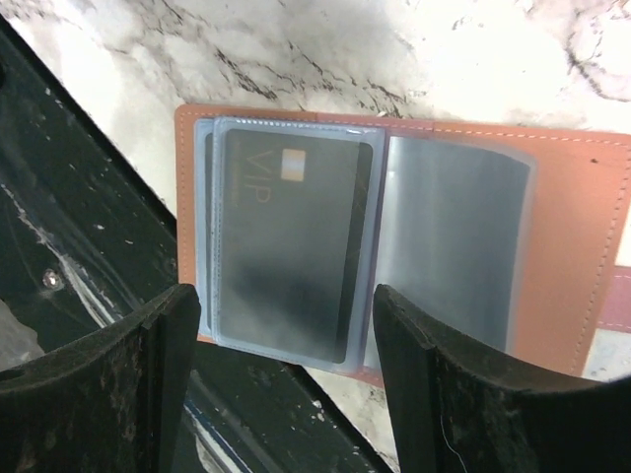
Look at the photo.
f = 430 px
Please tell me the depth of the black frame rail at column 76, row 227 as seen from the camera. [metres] 0.21 metres.
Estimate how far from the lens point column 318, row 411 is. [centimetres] 19 centimetres.
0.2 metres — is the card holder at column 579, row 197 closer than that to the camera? Yes.
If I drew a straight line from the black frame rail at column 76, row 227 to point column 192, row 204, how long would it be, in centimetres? 8 centimetres.
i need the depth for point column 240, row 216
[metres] 0.16 metres.
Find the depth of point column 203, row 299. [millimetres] 184 millimetres.
